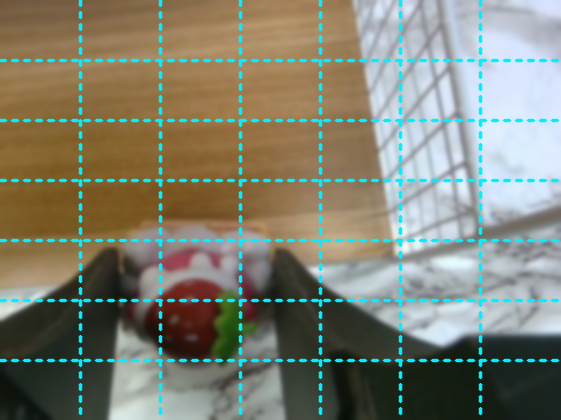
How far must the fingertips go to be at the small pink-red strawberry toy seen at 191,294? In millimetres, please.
33 millimetres
